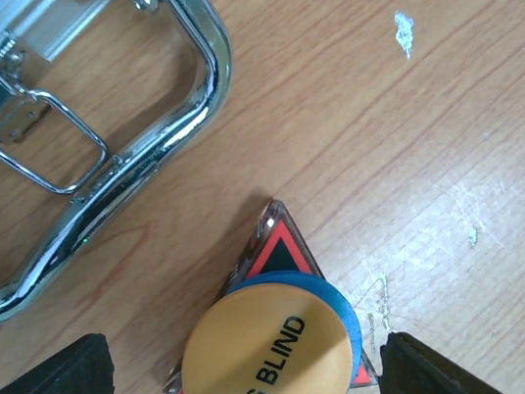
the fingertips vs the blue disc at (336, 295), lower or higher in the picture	lower
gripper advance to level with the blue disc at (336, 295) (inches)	0.8
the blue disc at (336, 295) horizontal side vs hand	right
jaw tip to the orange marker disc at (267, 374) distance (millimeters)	15
